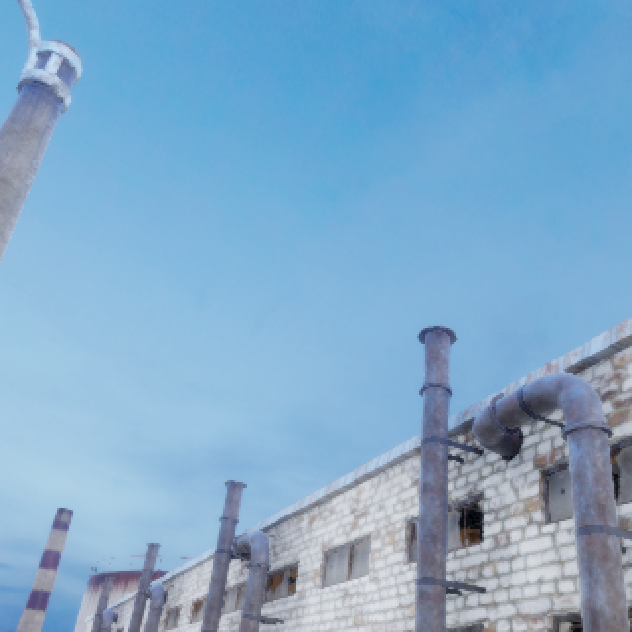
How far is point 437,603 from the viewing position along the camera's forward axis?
423 inches

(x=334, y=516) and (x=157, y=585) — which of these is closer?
(x=334, y=516)

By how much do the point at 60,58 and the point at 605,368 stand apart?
9284 mm

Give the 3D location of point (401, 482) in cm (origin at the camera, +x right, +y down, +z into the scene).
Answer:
(219, 422, 1527)

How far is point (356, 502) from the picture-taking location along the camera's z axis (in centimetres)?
1710

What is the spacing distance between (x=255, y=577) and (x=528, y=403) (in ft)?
40.6

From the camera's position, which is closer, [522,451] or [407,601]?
[522,451]

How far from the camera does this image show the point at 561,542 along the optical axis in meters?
9.90

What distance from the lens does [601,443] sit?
8630 mm

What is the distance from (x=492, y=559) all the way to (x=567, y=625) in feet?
5.64

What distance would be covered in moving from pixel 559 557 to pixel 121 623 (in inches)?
1555

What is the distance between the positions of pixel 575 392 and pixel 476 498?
4267mm

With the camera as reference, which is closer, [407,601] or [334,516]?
[407,601]

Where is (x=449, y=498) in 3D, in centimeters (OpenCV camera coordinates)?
(295, 404, 1323)

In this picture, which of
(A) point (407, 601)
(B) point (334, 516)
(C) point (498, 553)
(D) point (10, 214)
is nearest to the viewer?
(D) point (10, 214)

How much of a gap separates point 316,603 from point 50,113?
633 inches

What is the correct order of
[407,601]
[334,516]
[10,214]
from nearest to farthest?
[10,214]
[407,601]
[334,516]

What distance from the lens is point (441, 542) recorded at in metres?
11.4

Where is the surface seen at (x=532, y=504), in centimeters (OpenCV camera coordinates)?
(396, 347, 1085)

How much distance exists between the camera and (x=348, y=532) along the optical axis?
16930mm

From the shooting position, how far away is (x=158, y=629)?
32.2m

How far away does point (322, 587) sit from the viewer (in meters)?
17.4

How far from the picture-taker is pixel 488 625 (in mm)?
10751
